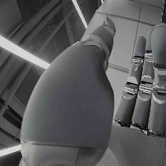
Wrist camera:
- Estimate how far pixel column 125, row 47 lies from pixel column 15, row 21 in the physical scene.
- 6.7 feet.
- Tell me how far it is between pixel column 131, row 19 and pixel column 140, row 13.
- 0.8 feet.
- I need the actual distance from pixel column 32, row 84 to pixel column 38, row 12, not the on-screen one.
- 4.0 feet.
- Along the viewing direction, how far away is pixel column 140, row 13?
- 5.5 feet.
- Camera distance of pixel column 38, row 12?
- 6.5 feet.
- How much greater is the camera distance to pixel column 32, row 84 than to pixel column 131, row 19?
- 2.4 feet.
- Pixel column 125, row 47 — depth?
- 5.0 feet.
